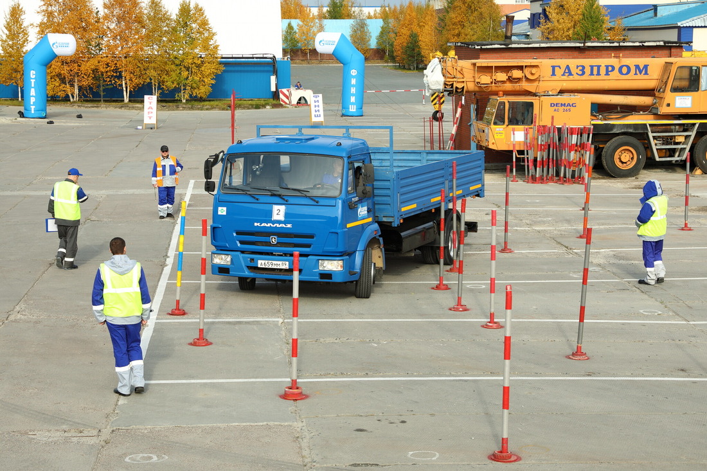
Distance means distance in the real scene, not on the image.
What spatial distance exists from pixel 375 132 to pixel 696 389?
30996 millimetres

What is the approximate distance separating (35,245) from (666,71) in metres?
20.8

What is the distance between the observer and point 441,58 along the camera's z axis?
28.1 meters

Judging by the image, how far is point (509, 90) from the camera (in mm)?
28250

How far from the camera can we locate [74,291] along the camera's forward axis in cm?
1338

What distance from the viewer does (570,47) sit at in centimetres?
3094

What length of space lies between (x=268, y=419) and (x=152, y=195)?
52.8ft

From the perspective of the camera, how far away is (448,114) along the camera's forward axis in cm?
5066

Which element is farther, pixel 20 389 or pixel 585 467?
pixel 20 389

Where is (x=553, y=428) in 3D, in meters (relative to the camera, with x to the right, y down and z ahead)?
(1.88, 1.82, 8.00)

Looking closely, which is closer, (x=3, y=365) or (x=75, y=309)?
(x=3, y=365)

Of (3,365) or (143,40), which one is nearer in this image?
(3,365)

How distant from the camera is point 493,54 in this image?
30453mm

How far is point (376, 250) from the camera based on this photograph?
13664 millimetres

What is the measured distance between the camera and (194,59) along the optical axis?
181 feet

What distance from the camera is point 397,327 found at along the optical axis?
460 inches

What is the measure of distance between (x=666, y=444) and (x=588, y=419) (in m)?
0.81

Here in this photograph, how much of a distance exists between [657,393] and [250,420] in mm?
4387

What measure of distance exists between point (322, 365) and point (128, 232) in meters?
9.54

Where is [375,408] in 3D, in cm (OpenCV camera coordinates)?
(22, 174, 852)

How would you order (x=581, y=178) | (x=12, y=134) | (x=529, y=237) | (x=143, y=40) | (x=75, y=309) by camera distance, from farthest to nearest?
(x=143, y=40) > (x=12, y=134) > (x=581, y=178) > (x=529, y=237) > (x=75, y=309)

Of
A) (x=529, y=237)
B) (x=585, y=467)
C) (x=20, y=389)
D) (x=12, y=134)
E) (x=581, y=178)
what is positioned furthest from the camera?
(x=12, y=134)

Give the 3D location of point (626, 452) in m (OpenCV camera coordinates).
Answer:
(2.39, 1.90, 7.41)
